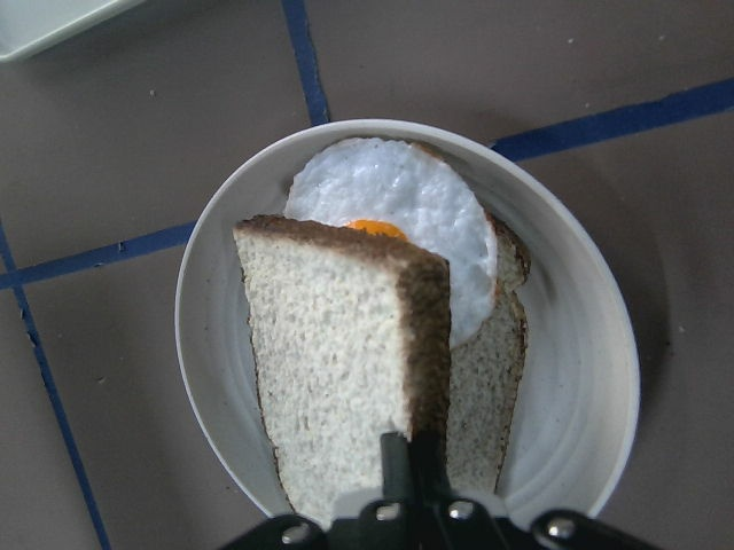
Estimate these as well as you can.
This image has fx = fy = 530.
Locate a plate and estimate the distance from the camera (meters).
(574, 378), 0.209 m
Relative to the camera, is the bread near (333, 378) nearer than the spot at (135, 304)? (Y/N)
Y
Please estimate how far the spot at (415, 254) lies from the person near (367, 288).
Not in this picture
